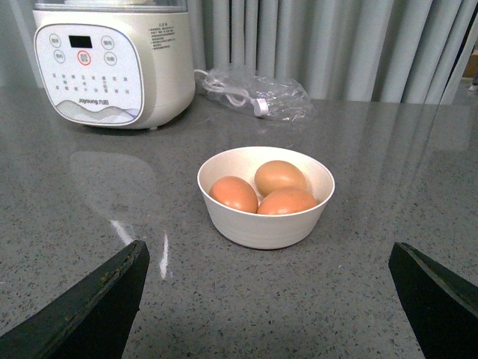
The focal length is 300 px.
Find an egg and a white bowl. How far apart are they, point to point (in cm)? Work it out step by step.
Egg: pixel (231, 191), depth ≈ 25.0 cm
White bowl: pixel (251, 229), depth ≈ 22.7 cm
Gap in the image plane ≈ 3.3 cm
Depth gap = 25.0 - 22.7 = 2.3 cm
Distance = √(gap in the image plane² + depth gap²) = √(3.3² + 2.3²) = 4.0 cm
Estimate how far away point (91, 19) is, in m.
0.359
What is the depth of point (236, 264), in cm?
23.5
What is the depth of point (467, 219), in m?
0.287
